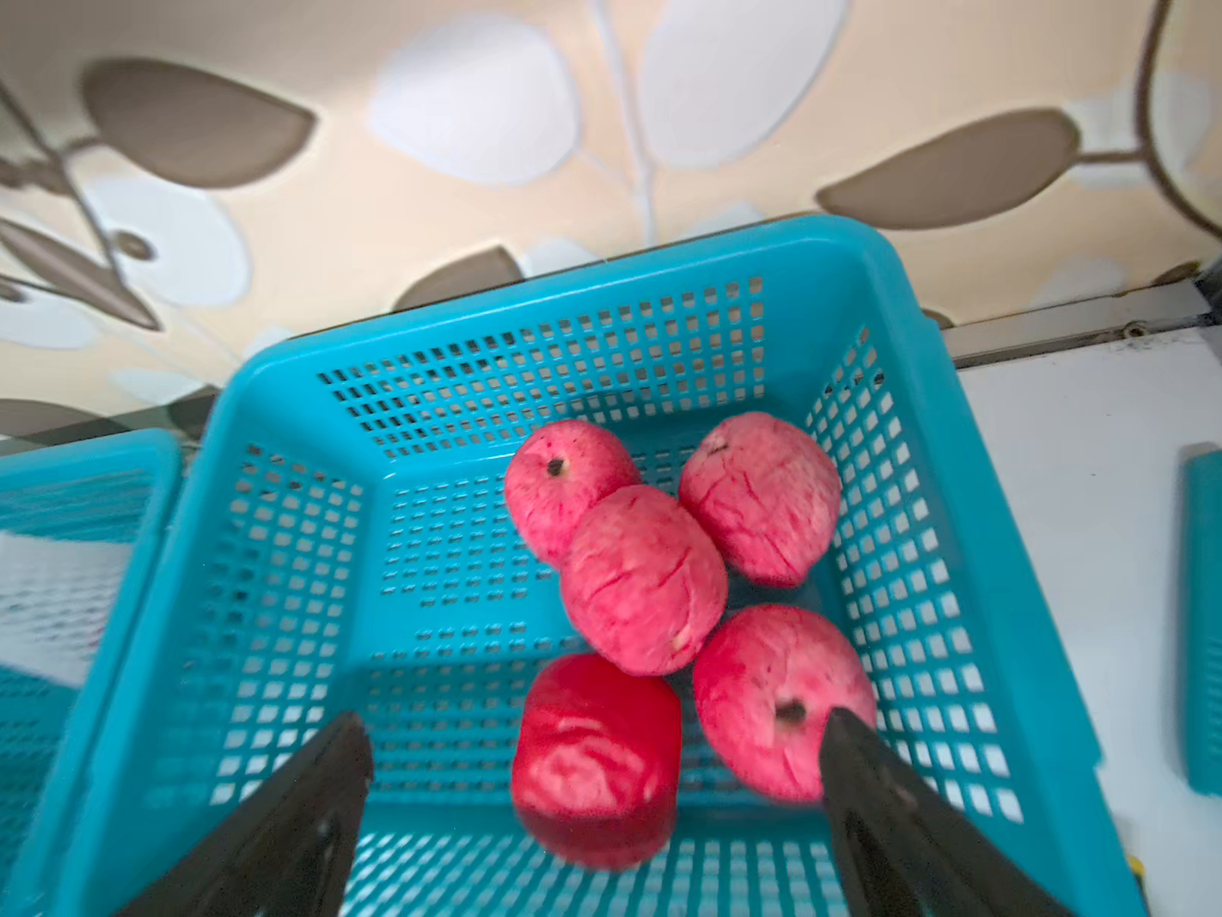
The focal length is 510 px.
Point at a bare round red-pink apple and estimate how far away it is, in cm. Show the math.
Location: (778, 670)
Edges: (730, 770), (833, 624)
Size in the image = sqrt((833 - 730)**2 + (770 - 624)**2) = 179 px
Physical size ~ 6.5 cm
Depth = focal length * physical size / size in the image = 510 * 6.5 / 179 = 18.5 cm
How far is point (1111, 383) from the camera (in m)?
0.26
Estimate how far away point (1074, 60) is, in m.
0.19
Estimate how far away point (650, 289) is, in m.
0.25
